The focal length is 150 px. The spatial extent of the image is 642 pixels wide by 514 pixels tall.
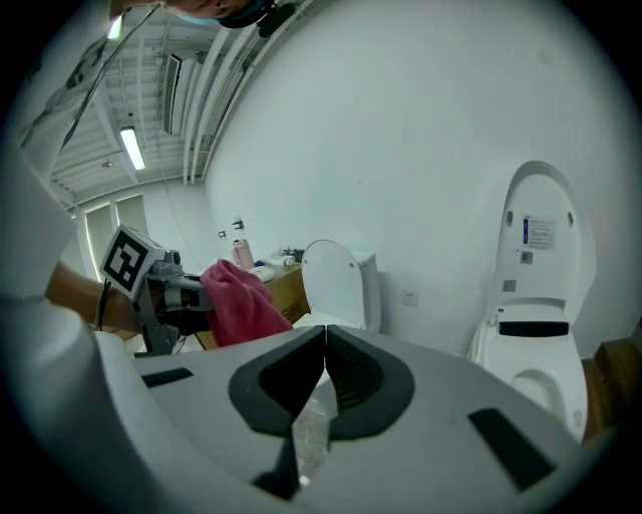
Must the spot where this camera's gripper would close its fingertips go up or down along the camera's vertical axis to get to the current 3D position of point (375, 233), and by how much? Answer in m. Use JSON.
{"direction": "up", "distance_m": 0.147}

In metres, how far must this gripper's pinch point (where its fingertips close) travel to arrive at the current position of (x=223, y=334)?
0.126

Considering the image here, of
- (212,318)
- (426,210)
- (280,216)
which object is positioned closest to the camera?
(212,318)

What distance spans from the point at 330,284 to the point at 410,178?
57.8 cm

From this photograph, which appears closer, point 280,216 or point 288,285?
point 288,285

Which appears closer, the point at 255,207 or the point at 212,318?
the point at 212,318

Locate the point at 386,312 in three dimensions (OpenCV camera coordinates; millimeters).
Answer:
(362, 353, 812)

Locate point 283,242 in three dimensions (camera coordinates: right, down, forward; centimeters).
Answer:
(-36.1, -8.6, 129.1)

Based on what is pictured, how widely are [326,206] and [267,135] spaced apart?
34.30 inches

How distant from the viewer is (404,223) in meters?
0.616

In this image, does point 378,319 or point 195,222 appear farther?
point 195,222

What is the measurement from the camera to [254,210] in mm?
1492

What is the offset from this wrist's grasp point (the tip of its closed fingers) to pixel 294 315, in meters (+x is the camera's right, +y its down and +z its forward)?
(-0.179, 0.338, 0.774)

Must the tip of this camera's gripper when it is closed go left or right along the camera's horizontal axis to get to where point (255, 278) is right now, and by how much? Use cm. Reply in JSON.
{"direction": "left", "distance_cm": 9.8}

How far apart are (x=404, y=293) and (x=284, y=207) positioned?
1015mm

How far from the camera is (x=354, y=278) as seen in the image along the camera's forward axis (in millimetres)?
582

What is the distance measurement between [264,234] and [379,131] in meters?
1.335

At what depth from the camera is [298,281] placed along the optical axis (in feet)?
2.961

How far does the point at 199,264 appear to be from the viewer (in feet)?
9.722

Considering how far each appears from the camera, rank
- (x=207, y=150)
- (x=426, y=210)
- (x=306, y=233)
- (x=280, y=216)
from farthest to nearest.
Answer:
(x=207, y=150), (x=280, y=216), (x=306, y=233), (x=426, y=210)

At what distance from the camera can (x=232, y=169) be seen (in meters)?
1.649

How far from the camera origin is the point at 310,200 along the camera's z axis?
93.6cm

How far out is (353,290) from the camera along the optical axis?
1.961 ft

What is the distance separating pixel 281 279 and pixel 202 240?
138.27 inches

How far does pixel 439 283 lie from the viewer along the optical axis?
1.883 ft

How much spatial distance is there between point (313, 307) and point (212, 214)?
142.86 inches

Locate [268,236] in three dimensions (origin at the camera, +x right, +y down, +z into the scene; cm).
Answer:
(-56.2, -15.9, 145.0)
